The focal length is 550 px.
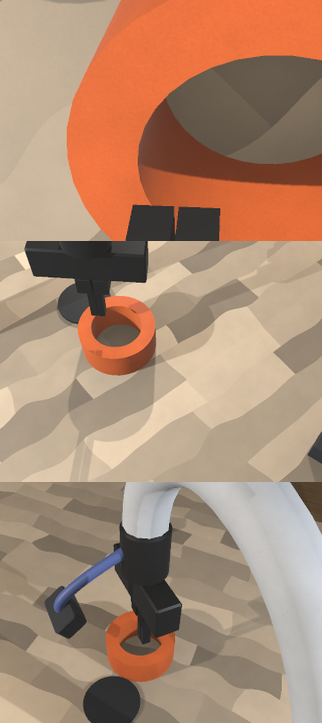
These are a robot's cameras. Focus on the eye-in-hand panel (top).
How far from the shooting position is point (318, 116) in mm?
194

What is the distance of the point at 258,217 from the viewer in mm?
189

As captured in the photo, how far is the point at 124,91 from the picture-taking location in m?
0.141

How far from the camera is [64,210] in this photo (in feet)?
0.794

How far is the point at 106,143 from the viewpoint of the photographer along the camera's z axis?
0.498 feet
